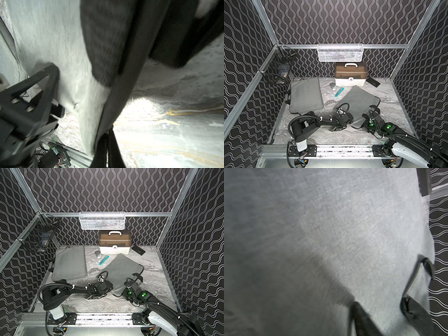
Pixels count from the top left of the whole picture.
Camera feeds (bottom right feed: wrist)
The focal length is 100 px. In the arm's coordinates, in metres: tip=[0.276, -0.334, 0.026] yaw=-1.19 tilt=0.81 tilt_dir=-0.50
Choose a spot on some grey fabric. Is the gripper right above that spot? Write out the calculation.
Grey fabric: at (328, 229)
Spot straight below the gripper: (330, 310)
Error right in the picture: about -0.012 m
Error up in the picture: about 0.069 m
Picture right, in the arm's axes = (cos(yaw), sin(yaw)) = (cos(-1.19), sin(-1.19)) = (0.372, -0.928)
Picture up, in the arm's axes = (-sin(yaw), cos(yaw)) = (0.928, 0.372)
Move = error right * picture right + error up * picture up = -0.012 * (0.372, -0.928) + 0.069 * (0.928, 0.372) = (0.060, 0.037) m
New position = tip + move = (0.276, -0.334) + (0.060, 0.037) = (0.336, -0.297) m
Distance to move = sqrt(0.060^2 + 0.037^2) = 0.070 m
Lined up (within 0.02 m)? 0.070 >= 0.02, so no
